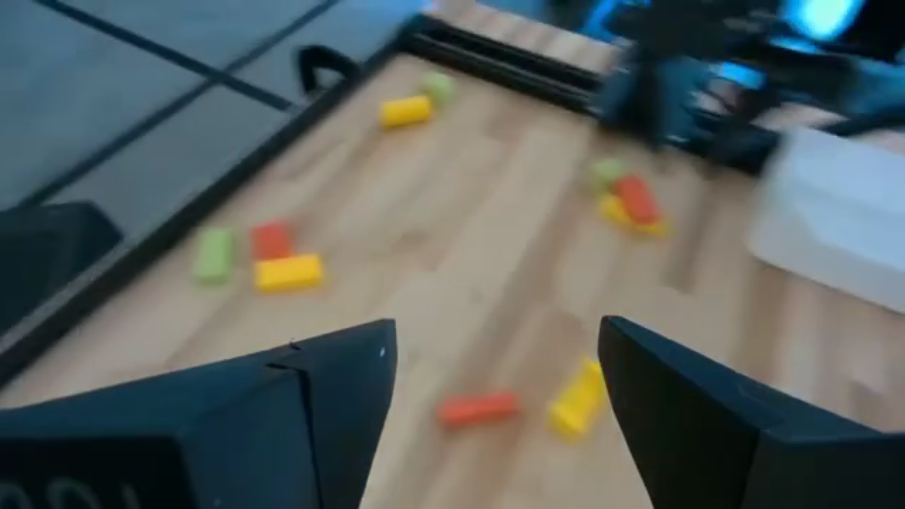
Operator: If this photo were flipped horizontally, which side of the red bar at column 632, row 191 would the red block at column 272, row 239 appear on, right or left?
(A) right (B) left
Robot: (A) right
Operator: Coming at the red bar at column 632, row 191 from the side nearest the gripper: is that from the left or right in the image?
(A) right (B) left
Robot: (B) left
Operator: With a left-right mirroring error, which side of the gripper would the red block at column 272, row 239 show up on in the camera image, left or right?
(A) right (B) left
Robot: (A) right
